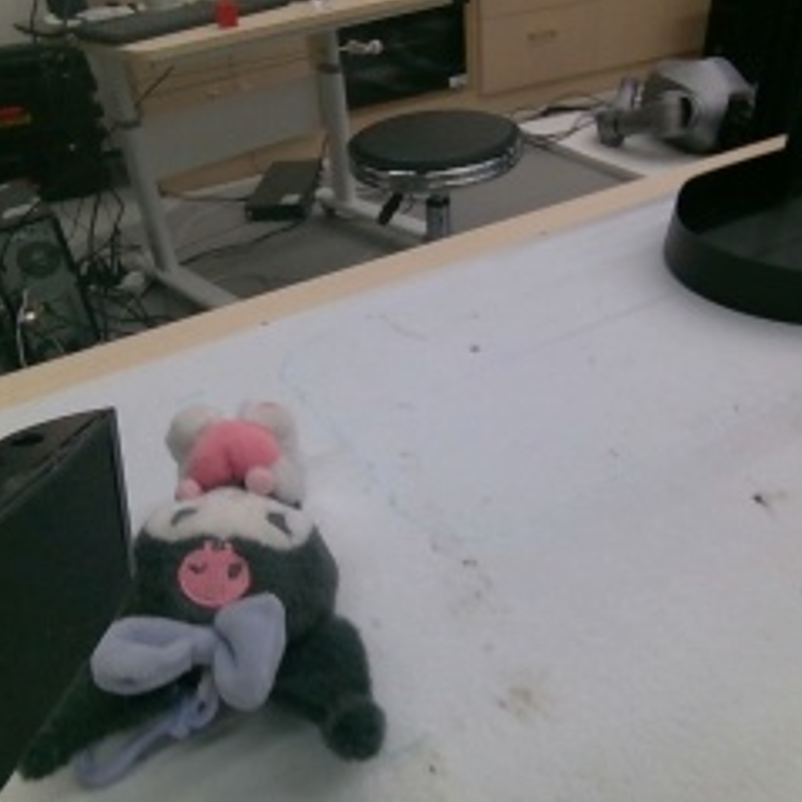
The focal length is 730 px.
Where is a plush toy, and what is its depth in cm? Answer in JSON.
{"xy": [226, 642], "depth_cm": 19.1}
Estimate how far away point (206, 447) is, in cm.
24.3
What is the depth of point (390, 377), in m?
0.365
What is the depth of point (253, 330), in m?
0.412
